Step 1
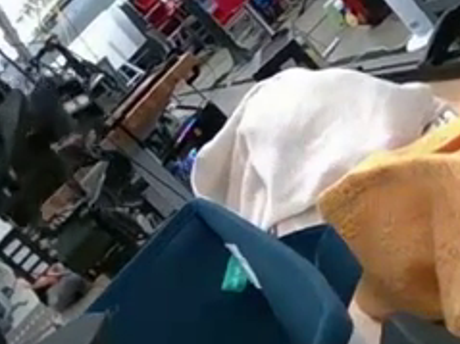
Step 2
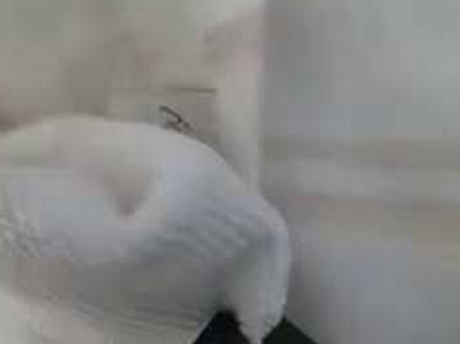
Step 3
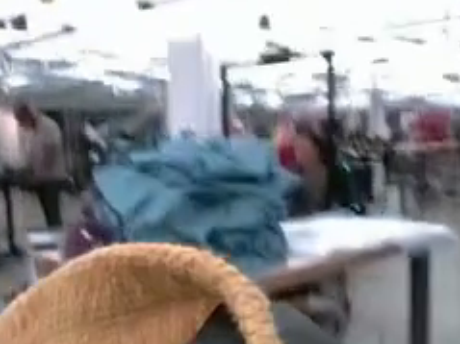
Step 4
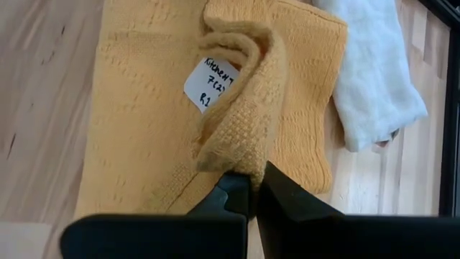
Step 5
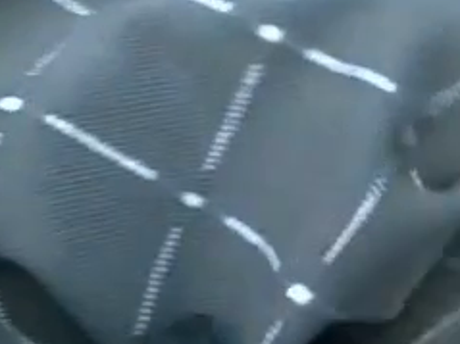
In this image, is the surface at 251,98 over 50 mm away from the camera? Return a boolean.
true
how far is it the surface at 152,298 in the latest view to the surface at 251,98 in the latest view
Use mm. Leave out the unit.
35
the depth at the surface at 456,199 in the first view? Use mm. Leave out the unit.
291
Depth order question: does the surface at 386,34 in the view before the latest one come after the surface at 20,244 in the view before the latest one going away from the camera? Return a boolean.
true
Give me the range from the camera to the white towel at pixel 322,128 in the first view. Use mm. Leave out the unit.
575
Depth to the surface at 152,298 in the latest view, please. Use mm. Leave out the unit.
96
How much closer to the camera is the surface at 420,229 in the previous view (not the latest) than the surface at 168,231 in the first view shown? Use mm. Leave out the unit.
395
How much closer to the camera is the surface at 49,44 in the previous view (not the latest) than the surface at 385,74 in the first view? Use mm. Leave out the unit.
546
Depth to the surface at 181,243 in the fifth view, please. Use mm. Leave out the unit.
96
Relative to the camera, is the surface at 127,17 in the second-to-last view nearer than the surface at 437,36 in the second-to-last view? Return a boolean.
true
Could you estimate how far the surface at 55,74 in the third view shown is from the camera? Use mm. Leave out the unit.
5036
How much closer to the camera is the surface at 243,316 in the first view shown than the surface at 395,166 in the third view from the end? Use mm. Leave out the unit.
4517
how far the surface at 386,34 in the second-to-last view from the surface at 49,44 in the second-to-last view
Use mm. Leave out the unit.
423
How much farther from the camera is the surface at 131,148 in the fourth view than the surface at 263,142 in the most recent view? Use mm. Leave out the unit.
88
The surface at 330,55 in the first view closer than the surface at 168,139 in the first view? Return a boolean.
false
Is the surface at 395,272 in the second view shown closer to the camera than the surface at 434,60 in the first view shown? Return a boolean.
true
